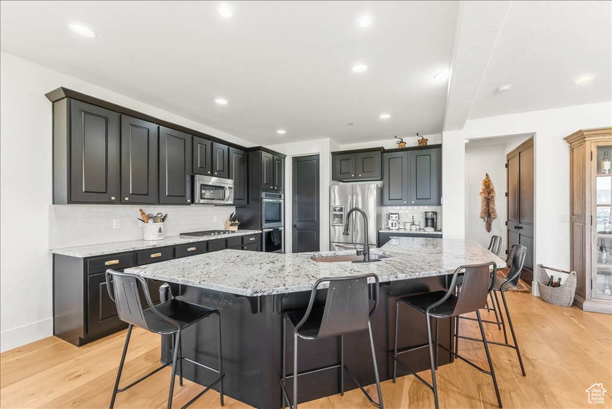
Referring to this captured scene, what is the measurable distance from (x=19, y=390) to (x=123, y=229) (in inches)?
67.7

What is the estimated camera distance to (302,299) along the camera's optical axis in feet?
5.63

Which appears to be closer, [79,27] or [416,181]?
[79,27]

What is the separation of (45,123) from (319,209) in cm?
397

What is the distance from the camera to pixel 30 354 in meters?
2.34

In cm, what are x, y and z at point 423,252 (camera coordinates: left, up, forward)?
(-105, -43, 240)

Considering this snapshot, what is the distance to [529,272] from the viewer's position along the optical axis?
14.2ft

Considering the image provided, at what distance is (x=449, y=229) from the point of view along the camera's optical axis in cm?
418

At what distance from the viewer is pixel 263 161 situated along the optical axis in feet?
16.0

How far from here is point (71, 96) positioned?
8.30 feet

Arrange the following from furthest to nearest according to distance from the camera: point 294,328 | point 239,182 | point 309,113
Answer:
point 239,182 → point 309,113 → point 294,328

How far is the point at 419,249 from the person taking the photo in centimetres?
259

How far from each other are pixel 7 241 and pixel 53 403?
1.56 metres

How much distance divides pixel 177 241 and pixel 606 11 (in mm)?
4343

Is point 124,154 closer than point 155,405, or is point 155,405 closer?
point 155,405

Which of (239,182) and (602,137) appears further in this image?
(239,182)

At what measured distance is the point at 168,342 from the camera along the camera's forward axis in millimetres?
2037

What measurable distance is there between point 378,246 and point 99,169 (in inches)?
160

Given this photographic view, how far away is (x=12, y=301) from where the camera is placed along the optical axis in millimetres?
2449

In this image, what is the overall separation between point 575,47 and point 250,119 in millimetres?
3616

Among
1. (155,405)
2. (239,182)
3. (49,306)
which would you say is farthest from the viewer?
(239,182)

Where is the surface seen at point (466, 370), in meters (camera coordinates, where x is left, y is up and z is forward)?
(-1.24, -1.28, 2.08)

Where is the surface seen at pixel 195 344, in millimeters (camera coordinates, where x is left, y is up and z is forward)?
(786, -993, 1920)
